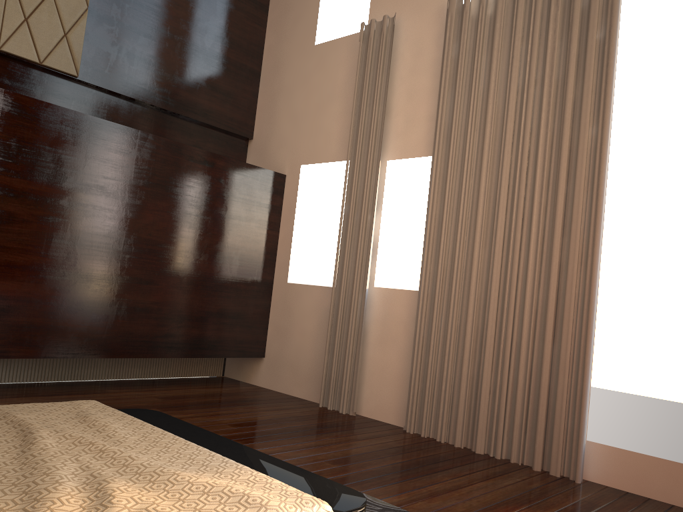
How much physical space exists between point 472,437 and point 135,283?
9.16 feet

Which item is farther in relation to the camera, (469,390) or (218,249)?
(218,249)

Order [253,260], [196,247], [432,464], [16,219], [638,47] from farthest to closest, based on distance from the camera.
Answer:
[253,260]
[196,247]
[638,47]
[16,219]
[432,464]

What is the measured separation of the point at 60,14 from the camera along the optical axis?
4710 millimetres

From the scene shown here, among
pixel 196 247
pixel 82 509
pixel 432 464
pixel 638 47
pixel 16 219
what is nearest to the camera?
pixel 82 509

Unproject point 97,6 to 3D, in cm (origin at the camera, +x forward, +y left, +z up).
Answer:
(495, 205, 209)

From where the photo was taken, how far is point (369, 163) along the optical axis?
4934mm

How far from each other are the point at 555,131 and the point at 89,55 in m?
3.75

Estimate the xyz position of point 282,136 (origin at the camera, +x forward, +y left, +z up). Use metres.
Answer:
(5.90, 0.59, 1.19)

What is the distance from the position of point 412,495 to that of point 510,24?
3.27 m

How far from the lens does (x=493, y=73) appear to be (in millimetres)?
4244

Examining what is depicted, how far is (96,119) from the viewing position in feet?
14.4

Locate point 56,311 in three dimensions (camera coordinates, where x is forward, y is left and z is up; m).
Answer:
(4.22, 2.03, -0.40)

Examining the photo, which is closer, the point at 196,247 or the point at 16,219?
the point at 16,219

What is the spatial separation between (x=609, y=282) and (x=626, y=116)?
122 cm

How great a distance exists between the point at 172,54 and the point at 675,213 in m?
4.40

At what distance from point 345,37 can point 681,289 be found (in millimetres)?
3508

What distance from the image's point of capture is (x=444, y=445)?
4.10 m

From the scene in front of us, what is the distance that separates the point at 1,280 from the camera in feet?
13.0

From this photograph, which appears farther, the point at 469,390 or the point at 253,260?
the point at 253,260

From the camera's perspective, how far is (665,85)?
4.15m

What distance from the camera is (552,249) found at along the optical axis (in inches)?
149

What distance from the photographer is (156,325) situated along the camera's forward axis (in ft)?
15.8
